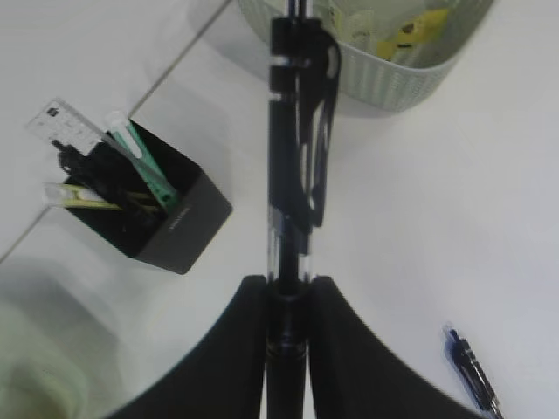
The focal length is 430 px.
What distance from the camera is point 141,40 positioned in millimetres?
442

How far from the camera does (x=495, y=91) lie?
0.385 metres

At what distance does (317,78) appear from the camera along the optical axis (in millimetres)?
88

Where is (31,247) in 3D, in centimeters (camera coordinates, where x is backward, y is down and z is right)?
(-38.8, 4.6, -22.2)

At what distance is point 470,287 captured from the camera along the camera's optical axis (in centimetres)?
34.3

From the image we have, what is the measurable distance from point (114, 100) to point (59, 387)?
0.258 m

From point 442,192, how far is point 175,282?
0.787 feet

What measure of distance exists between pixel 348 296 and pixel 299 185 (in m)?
0.273

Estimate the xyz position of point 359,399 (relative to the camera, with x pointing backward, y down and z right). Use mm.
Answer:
(-66, 31, 12)

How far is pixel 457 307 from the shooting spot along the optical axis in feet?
1.116

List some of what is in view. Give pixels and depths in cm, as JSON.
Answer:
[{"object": "holder", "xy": [167, 229], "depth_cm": 28.9}, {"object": "black pen", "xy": [296, 167], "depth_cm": 9.4}]

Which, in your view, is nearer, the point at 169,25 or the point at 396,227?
the point at 396,227

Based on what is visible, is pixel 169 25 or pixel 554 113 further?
pixel 169 25

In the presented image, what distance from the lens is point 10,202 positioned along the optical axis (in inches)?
15.87

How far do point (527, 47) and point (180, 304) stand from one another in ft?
1.257

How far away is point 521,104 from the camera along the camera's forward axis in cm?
37.9

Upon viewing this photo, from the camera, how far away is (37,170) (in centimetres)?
41.0
